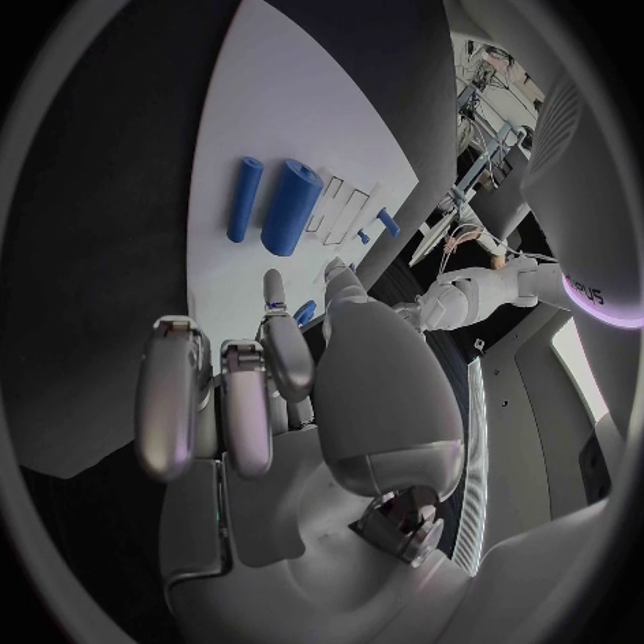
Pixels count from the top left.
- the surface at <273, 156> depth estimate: 11 centimetres
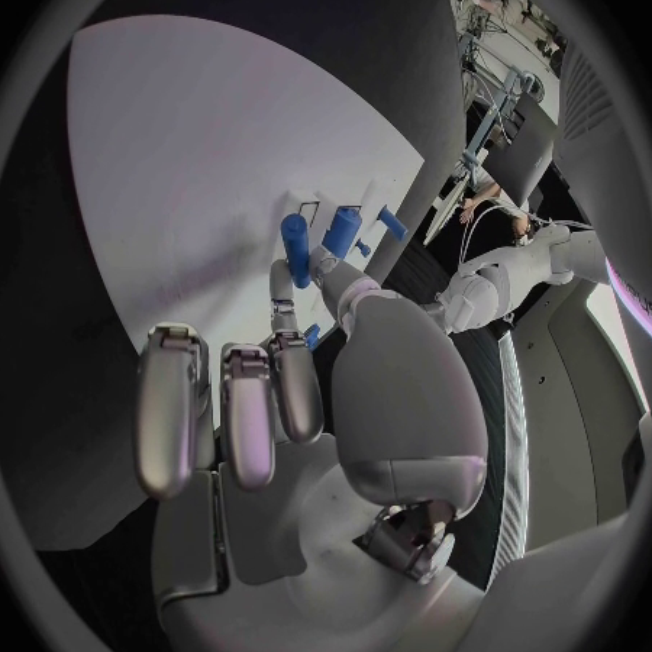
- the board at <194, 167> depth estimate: 6 centimetres
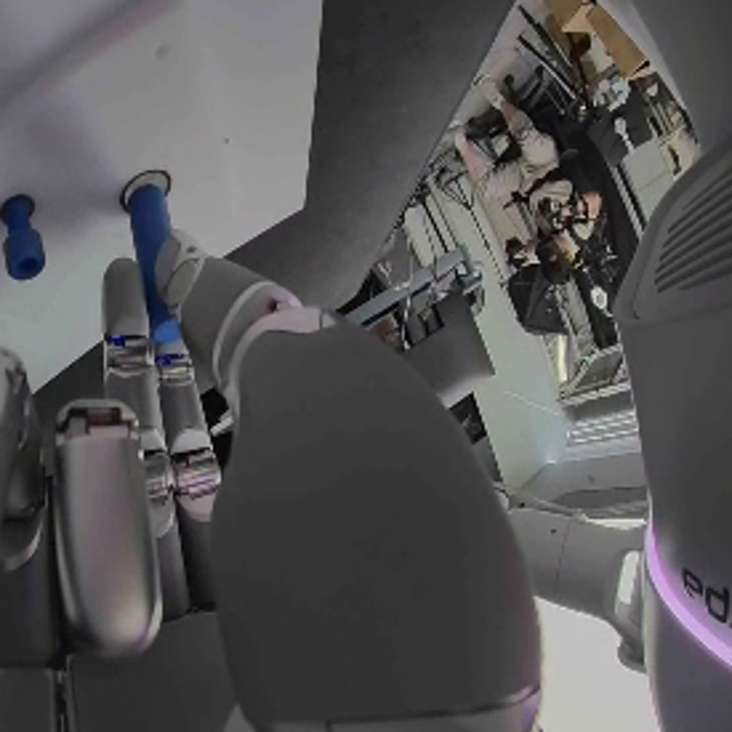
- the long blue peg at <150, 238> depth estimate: 11 centimetres
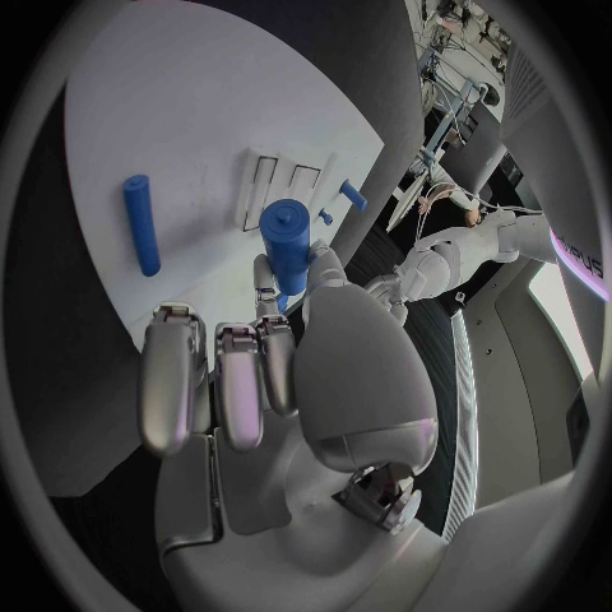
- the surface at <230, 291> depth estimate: 21 centimetres
